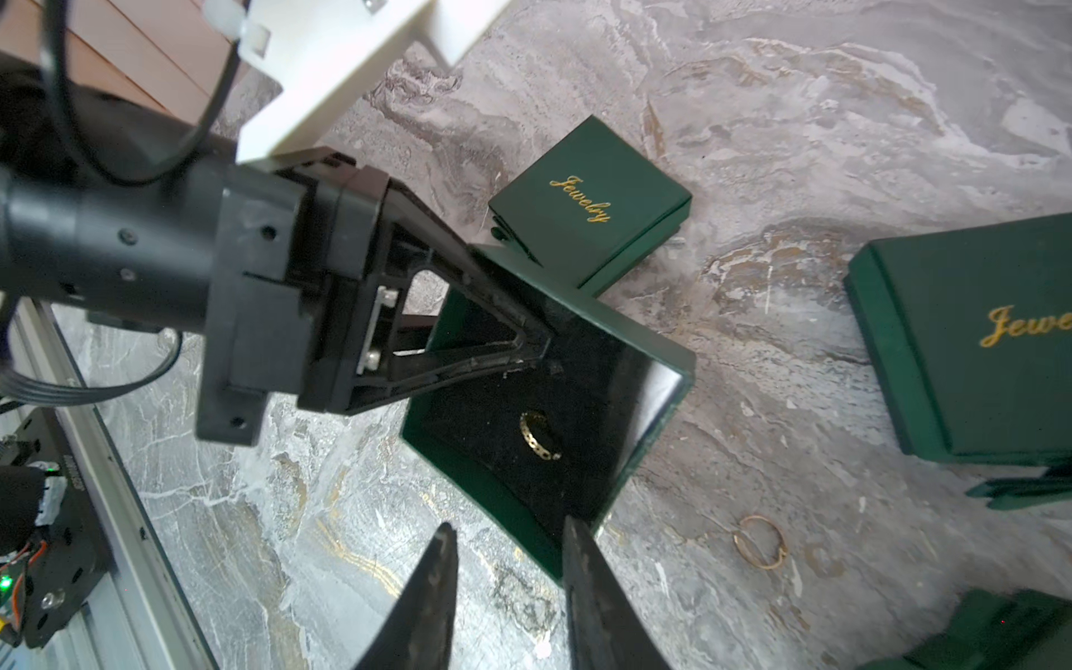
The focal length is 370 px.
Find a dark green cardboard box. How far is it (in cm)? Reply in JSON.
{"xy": [589, 210], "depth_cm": 21.5}
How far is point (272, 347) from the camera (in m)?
0.09
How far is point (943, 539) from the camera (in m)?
0.15
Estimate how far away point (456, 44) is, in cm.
10.0
